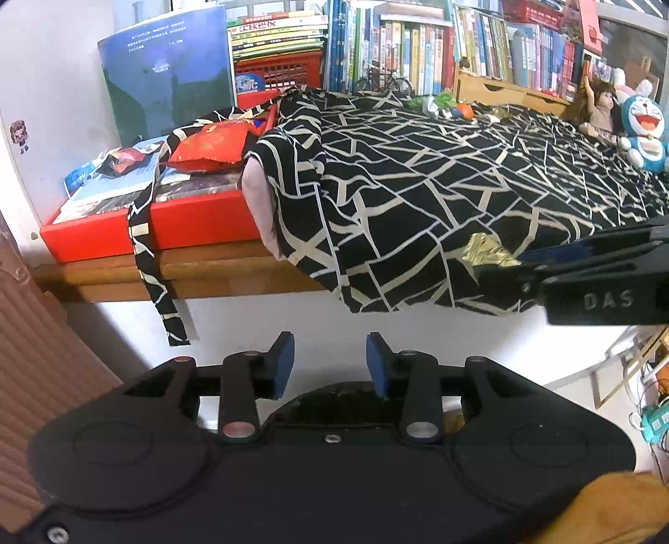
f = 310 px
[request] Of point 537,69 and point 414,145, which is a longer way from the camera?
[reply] point 537,69
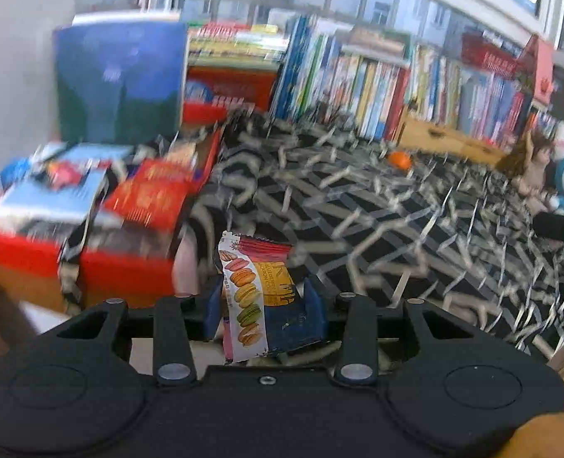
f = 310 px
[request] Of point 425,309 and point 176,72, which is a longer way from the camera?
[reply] point 176,72
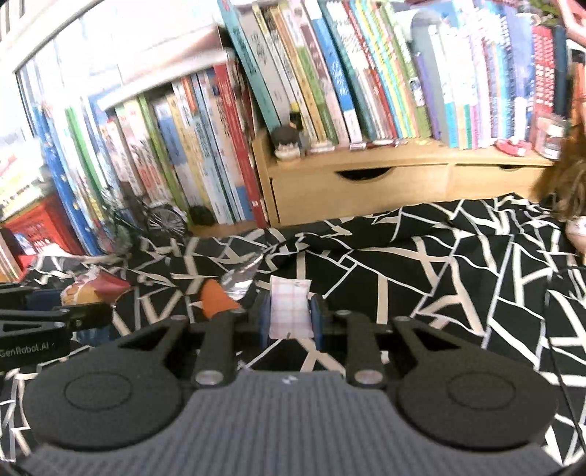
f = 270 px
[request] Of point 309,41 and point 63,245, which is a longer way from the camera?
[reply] point 63,245
